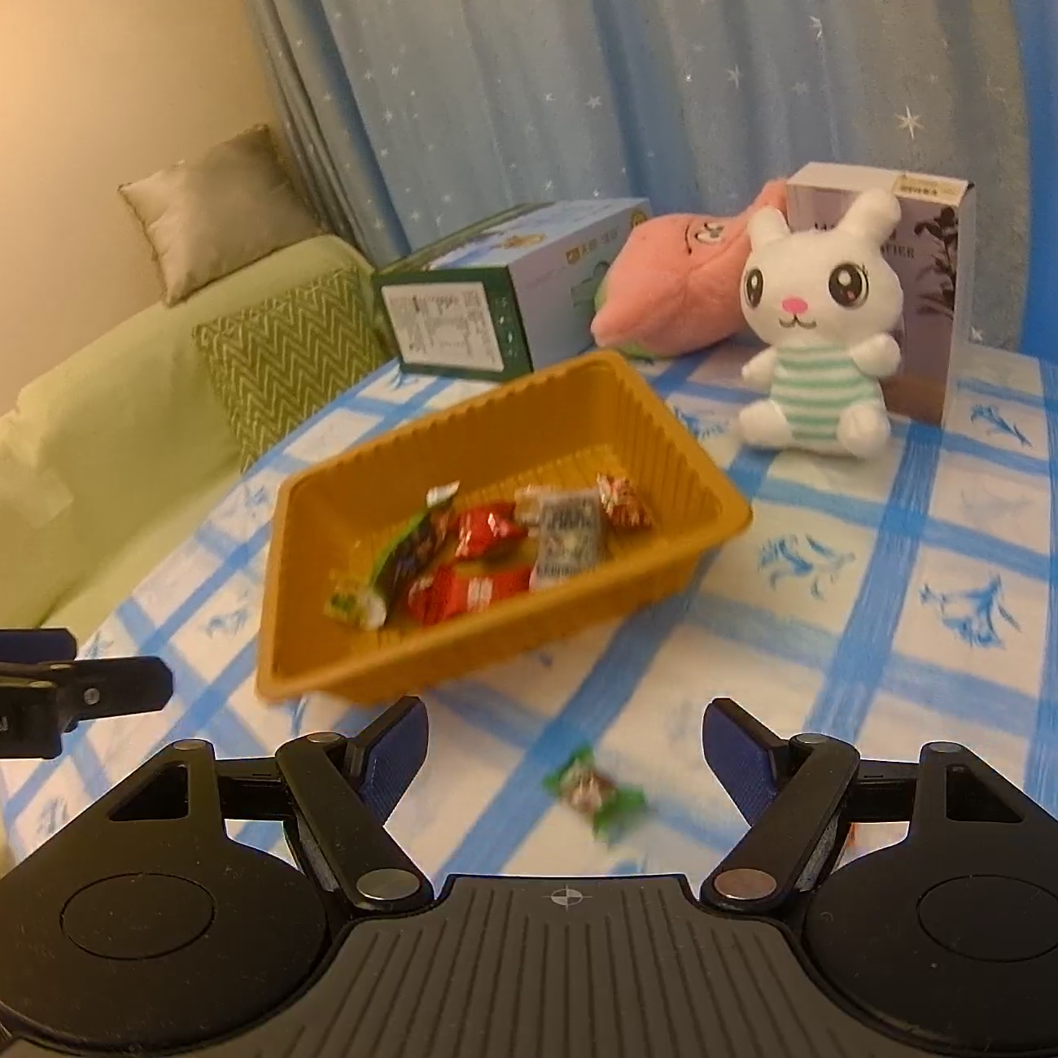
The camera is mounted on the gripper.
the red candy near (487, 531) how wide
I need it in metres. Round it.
0.04 metres
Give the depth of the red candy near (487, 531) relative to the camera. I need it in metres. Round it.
0.38 metres
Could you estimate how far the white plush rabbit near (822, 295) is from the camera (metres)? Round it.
0.34 metres
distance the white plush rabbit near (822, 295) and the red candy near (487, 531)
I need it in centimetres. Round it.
26 centimetres
